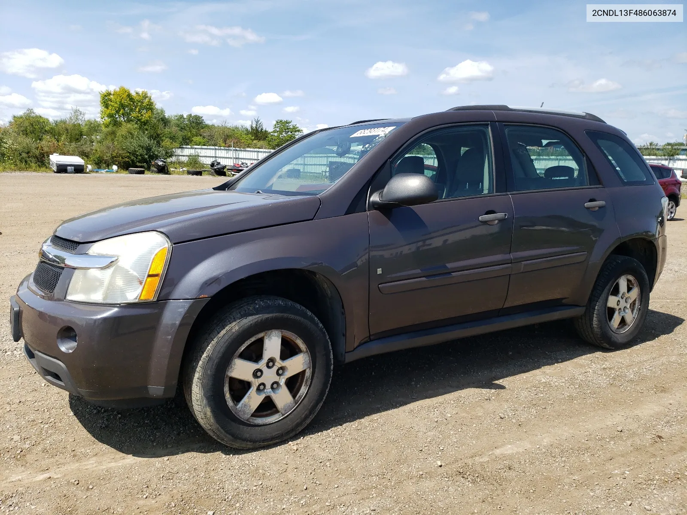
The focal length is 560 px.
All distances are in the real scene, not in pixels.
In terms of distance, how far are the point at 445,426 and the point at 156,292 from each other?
1.76m

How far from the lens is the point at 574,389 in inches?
148

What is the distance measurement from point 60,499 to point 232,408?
2.75 ft

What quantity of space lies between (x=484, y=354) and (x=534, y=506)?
1986 millimetres

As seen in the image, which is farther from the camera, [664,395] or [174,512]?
[664,395]

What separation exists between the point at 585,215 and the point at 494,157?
0.87 meters

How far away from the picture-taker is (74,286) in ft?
8.75

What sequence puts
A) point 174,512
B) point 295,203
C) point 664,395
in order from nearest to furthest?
point 174,512 < point 295,203 < point 664,395

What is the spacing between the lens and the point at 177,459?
9.30 feet

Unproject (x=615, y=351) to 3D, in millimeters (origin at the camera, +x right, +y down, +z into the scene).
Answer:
(2204, 761, 4531)

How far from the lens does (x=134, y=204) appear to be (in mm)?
3424

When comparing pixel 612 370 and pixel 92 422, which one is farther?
pixel 612 370

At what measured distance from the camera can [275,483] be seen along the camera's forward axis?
2629mm

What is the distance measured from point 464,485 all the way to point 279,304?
1.25 metres

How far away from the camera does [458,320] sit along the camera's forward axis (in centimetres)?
363

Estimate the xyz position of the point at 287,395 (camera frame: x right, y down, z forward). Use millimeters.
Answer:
(-294, 732, 2951)

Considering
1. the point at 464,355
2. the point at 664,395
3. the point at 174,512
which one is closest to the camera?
the point at 174,512

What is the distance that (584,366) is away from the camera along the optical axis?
4156 millimetres

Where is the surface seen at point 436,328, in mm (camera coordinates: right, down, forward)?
(591, 452, 3551)

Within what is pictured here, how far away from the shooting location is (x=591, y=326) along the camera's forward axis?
433 centimetres

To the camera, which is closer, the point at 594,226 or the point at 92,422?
the point at 92,422

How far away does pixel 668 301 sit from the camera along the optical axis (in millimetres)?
6234

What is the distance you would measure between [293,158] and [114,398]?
2.05 m
